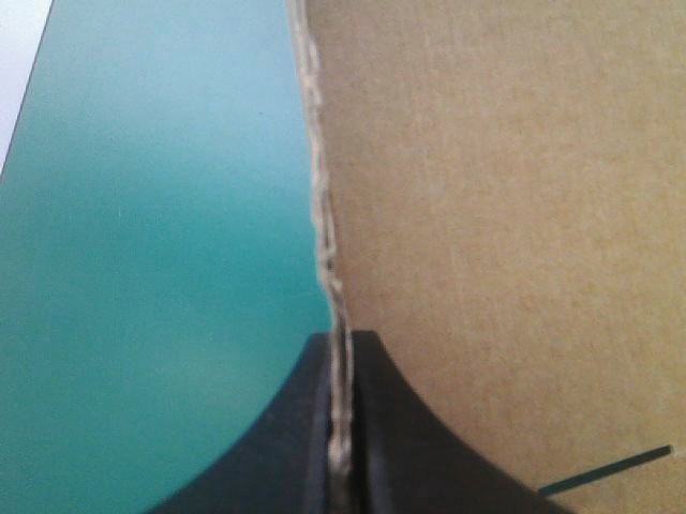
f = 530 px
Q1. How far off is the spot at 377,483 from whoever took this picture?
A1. 65 millimetres

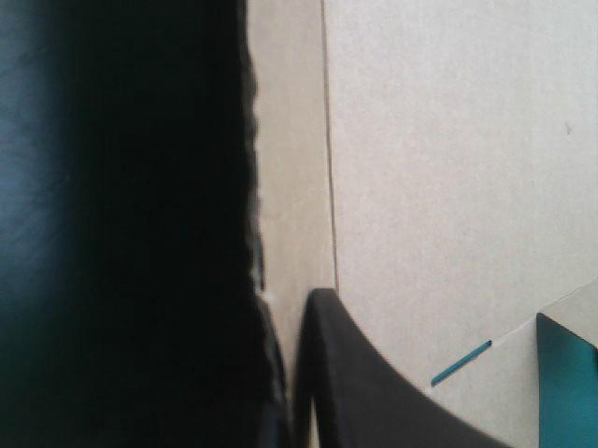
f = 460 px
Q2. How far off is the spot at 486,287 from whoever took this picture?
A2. 238 millimetres

